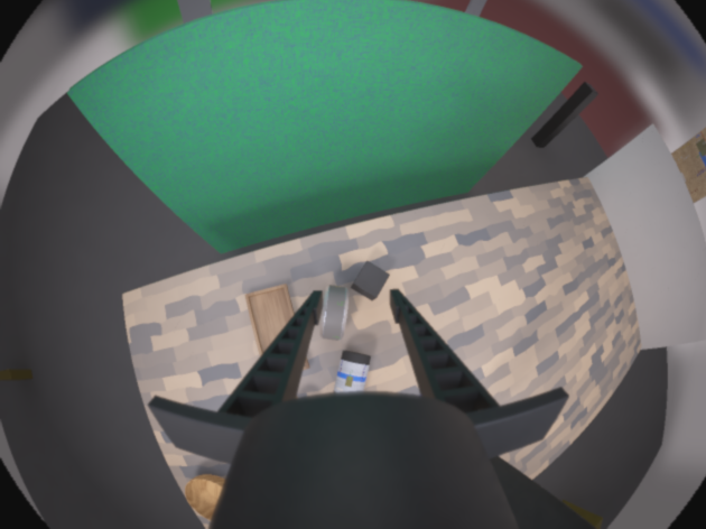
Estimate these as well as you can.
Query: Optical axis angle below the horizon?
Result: 74 degrees.
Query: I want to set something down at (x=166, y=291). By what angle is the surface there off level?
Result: 0 degrees.
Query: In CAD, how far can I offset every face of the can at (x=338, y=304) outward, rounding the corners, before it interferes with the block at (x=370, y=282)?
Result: 0.013 meters.
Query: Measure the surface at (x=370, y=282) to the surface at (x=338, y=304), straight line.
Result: 0.076 meters.
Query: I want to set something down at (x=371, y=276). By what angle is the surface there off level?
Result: 0 degrees.
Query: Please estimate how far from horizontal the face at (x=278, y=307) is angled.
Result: 0 degrees.
